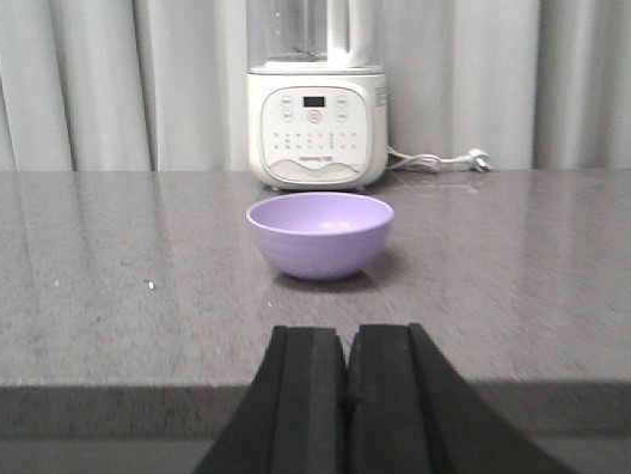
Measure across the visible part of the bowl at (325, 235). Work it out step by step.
Real size ≈ 11.5 cm
Edge pixels: (253, 235), (386, 235)
Size in pixels = 386 - 253 = 133 px
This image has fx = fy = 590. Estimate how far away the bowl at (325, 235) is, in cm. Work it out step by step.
Depth = focal length * real size / size in pixels = 590 * 11.5 / 133 = 51.0 cm
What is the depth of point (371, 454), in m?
0.08
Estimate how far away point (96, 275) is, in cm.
55.3
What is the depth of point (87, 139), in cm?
101.7
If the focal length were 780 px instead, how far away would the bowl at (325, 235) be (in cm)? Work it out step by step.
Depth = focal length * real size / size in pixels = 780 * 11.5 / 133 = 67.4 cm
